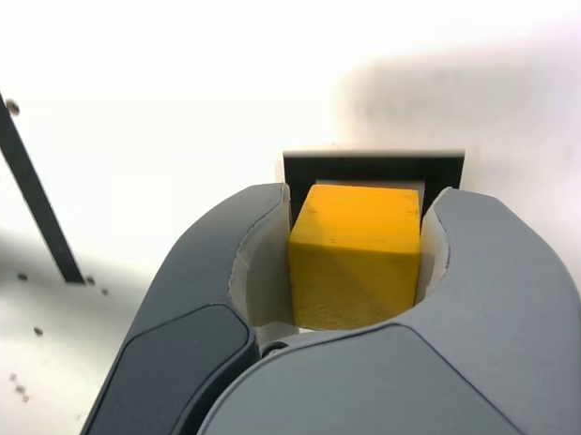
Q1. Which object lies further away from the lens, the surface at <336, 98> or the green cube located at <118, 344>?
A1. no green cube in this image

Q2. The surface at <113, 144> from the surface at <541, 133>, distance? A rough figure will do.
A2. about 24 centimeters

